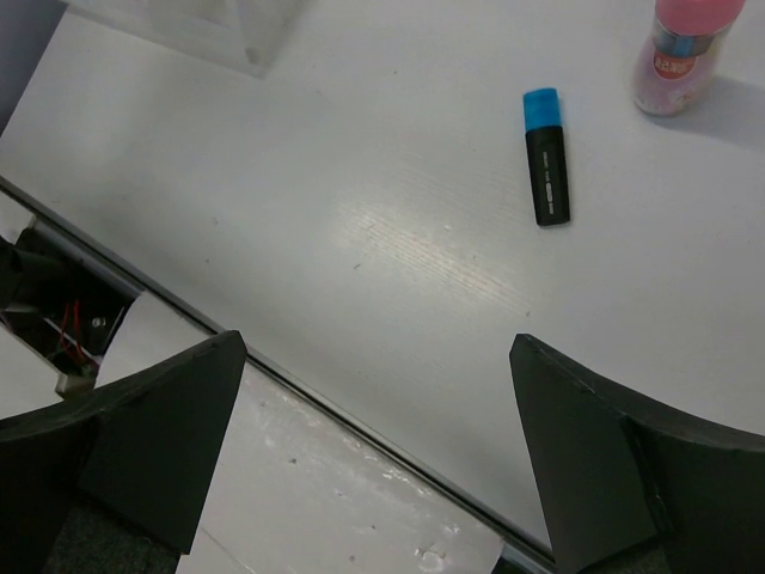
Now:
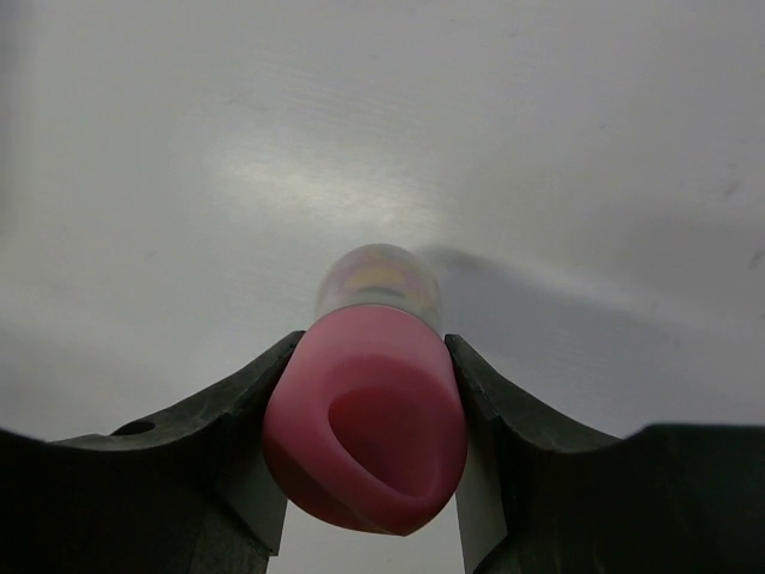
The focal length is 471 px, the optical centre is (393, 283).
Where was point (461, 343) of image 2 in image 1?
on the gripper
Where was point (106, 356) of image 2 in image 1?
[341, 139]
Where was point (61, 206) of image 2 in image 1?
[343, 39]
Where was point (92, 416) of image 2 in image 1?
[315, 182]
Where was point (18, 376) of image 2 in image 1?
[269, 151]
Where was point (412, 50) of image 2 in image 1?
out of view
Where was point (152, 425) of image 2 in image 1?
on the gripper
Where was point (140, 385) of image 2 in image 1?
[360, 160]
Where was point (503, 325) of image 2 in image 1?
[664, 127]
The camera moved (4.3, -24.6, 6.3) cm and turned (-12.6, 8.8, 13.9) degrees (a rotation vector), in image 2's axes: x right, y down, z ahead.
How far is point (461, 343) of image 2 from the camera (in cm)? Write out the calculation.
Match in image 1: it moves with the camera, so can't triangulate
Depth by eye ≈ 13.1 cm
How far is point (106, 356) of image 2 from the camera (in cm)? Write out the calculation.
Match in image 1: (341, 139)
Lens distortion: small
Without the rotation = (341, 139) rotated by (12.6, -8.8, -13.9) degrees = (206, 38)
Shift in y = 38 - 356 = -318 px
Pixels from centre = 38 - 283 = -245 px
Depth = (focal length × move down - pixels from centre × move ahead) / shift = (471 × (-24.6) - (-245) × 6.3) / (-318) = (-11586.6 - (-1543.5)) / (-318) = -10043.1 / (-318) = 31.6 cm
